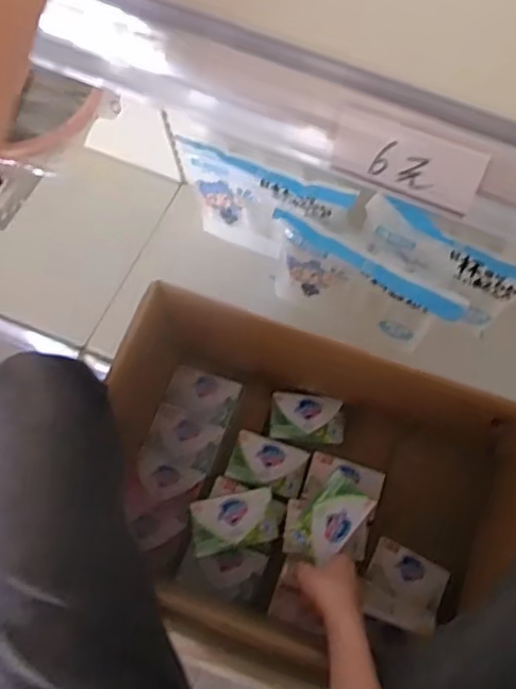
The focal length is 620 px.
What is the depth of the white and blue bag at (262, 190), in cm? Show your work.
Endpoints: (174, 144), (356, 203)
Real span ≈ 30.5 cm
Span in pixels = √((356 − 174)² + (203 − 144)²) = 191 px
Distance from the camera = focal length × real span ÷ span in pixels = 620 × 30.5 ÷ 191 = 99.0 cm
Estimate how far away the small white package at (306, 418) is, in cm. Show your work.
Endpoints: (268, 420), (344, 420)
Real span ≈ 10.2 cm
Span in pixels = 344 − 268 = 76 px
Distance from the camera = focal length × real span ÷ span in pixels = 620 × 10.2 ÷ 76 = 83.2 cm
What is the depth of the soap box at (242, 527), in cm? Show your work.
Endpoints: (190, 530), (283, 511)
Real span ≈ 11.4 cm
Span in pixels = √((283 − 190)² + (530 − 511)²) = 95 px
Distance from the camera = focal length × real span ÷ span in pixels = 620 × 11.4 ÷ 95 = 74.4 cm
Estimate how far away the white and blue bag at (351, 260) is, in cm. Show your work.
Endpoints: (277, 224), (466, 313)
Real span ≈ 31.5 cm
Span in pixels = √((466 − 277)² + (313 − 224)²) = 209 px
Distance from the camera = focal length × real span ÷ span in pixels = 620 × 31.5 ÷ 209 = 93.4 cm
